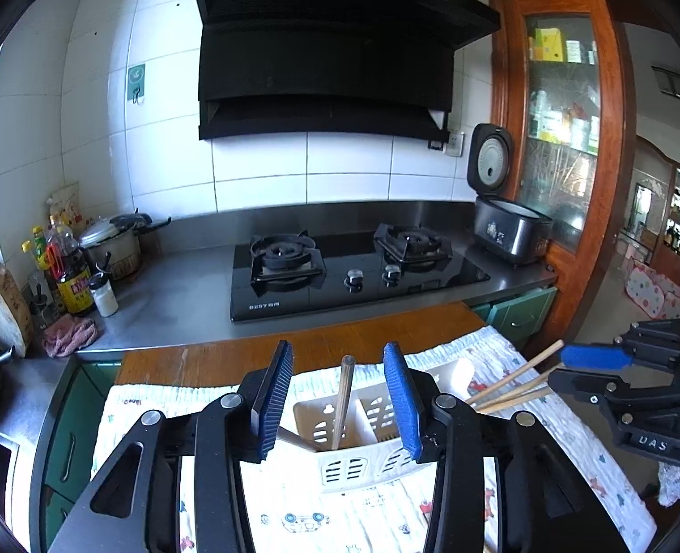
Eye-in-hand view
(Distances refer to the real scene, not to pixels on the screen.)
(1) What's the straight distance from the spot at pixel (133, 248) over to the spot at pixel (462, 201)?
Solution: roughly 133.4 cm
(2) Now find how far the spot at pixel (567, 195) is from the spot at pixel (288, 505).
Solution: That's roughly 127.4 cm.
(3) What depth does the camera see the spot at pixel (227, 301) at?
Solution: Looks like 63.3 cm.
